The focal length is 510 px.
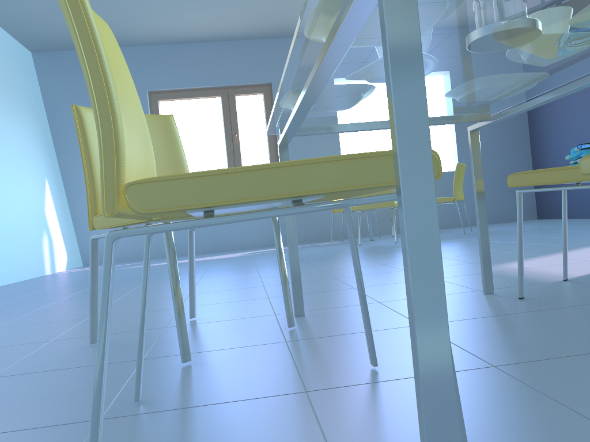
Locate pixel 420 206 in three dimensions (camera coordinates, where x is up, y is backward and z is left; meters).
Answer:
(0.01, -0.46, -0.11)

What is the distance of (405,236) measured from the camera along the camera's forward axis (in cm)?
46

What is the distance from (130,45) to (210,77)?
97cm

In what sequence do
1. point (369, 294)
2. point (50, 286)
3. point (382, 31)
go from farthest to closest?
1. point (50, 286)
2. point (369, 294)
3. point (382, 31)

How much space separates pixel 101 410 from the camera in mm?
585

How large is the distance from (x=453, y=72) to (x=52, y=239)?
16.3 feet

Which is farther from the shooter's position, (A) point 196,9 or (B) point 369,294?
(A) point 196,9

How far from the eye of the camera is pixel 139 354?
921mm

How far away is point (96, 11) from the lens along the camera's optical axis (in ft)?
16.3

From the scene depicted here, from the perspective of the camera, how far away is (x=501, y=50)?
0.94m

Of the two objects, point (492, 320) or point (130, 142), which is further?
point (492, 320)

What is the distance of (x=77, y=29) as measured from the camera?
59 centimetres

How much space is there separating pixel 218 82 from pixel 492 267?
457 cm

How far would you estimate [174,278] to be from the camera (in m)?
1.17

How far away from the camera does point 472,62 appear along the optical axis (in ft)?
3.28

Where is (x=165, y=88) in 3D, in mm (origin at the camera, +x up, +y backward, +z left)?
(1556, -6014, 1529)

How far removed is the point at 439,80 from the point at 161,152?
912 mm

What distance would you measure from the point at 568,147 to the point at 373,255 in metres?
3.52

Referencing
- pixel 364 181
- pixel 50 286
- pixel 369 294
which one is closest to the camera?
pixel 364 181

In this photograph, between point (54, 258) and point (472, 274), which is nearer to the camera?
point (472, 274)

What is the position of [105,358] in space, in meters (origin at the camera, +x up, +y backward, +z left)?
(-0.16, -0.59, 0.22)

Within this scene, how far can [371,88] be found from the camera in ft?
3.72

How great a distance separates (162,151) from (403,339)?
953 mm
